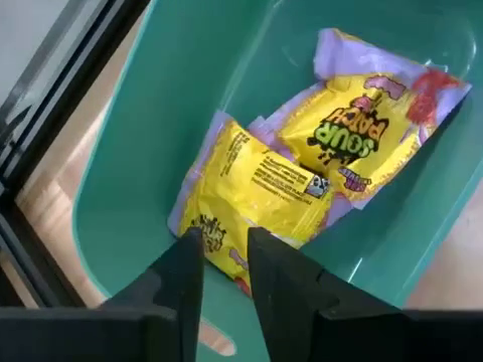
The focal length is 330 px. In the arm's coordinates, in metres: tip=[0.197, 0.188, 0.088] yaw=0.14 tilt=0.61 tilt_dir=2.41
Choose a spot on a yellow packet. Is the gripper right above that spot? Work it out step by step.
Yellow packet: pixel (248, 190)
Going straight down, the gripper lands at: (277, 230)
Error right in the picture ~ -0.008 m
Error up in the picture ~ 0.022 m
Picture right, in the arm's axes = (cos(yaw), sin(yaw)) = (cos(0.14), sin(0.14)) = (0.990, 0.140)
Picture up, in the arm's axes = (-sin(yaw), cos(yaw)) = (-0.140, 0.990)
Move = error right * picture right + error up * picture up = -0.008 * (0.990, 0.140) + 0.022 * (-0.140, 0.990) = (-0.011, 0.021) m
Target = tip + move = (0.197, 0.188) + (-0.011, 0.021) = (0.186, 0.209) m
Length of the move = sqrt((-0.011)**2 + 0.021**2) = 0.024 m
Lined up (within 0.02 m)? 0.024 >= 0.02, so no
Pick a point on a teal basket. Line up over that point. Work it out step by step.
Teal basket: pixel (223, 53)
Going straight down, the gripper lands at: (277, 230)
Error right in the picture ~ -0.022 m
Error up in the picture ~ 0.102 m
Picture right, in the arm's axes = (cos(yaw), sin(yaw)) = (cos(0.14), sin(0.14)) = (0.990, 0.140)
Picture up, in the arm's axes = (-sin(yaw), cos(yaw)) = (-0.140, 0.990)
Move = error right * picture right + error up * picture up = -0.022 * (0.990, 0.140) + 0.102 * (-0.140, 0.990) = (-0.036, 0.098) m
Target = tip + move = (0.197, 0.188) + (-0.036, 0.098) = (0.161, 0.286) m
Length of the move = sqrt((-0.036)**2 + 0.098**2) = 0.104 m
Lined up already (within 0.02 m)? 0.104 >= 0.02, so no
